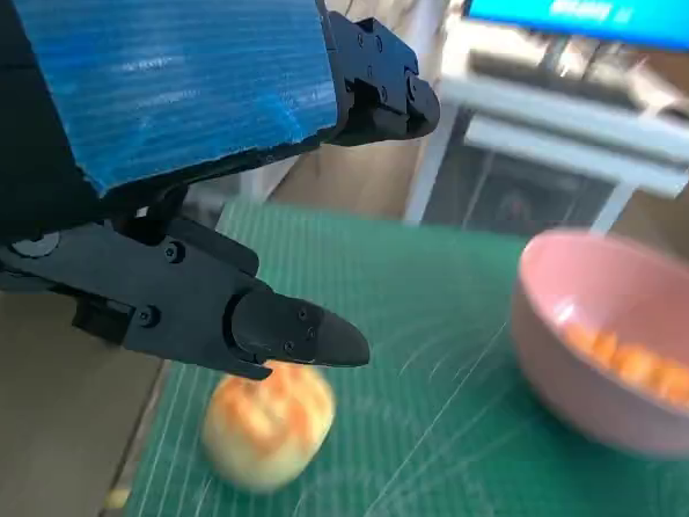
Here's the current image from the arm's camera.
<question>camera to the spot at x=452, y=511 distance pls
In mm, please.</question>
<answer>About 269 millimeters</answer>
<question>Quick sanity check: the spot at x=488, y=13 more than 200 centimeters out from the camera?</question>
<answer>No</answer>
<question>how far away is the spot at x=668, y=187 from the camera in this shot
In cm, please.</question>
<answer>About 91.9 centimeters</answer>
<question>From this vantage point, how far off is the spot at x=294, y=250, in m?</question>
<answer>About 0.445 meters</answer>
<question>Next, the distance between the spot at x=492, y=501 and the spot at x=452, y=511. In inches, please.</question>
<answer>About 1.1 inches</answer>
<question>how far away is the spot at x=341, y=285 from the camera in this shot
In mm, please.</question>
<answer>About 418 millimeters</answer>
